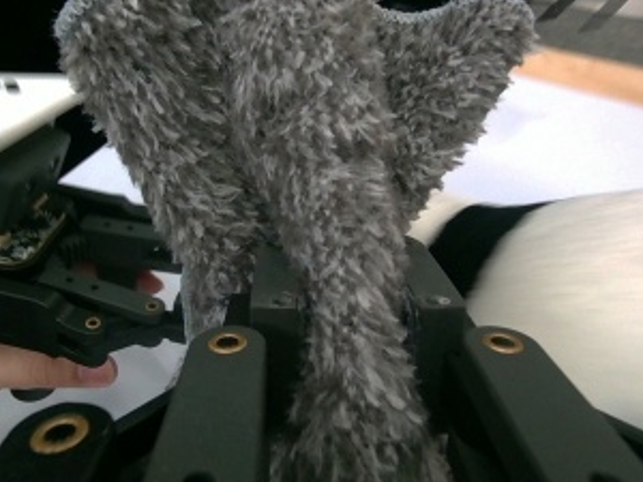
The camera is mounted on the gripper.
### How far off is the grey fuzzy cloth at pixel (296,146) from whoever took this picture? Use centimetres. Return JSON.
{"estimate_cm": 8.3}

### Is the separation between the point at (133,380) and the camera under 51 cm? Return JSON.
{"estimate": true}

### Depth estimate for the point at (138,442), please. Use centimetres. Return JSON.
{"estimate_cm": 6.4}

